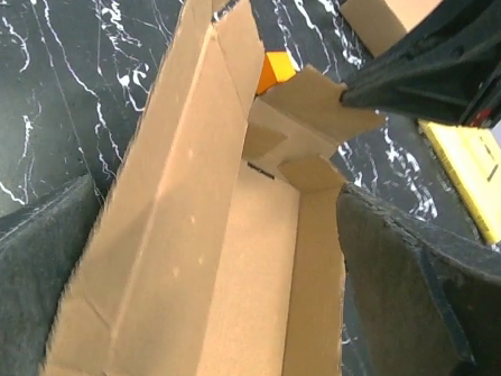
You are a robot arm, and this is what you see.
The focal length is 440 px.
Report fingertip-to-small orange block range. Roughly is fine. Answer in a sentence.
I'd put it at 10 in.
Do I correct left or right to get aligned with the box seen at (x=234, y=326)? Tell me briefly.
Right, judging by the image.
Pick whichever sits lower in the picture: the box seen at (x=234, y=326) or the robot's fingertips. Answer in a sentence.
The box seen at (x=234, y=326) is lower in the picture.
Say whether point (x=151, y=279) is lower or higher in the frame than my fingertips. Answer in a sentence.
Point (x=151, y=279) is lower in the frame.
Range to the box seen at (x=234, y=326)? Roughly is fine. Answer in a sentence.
I'd say 12 in.
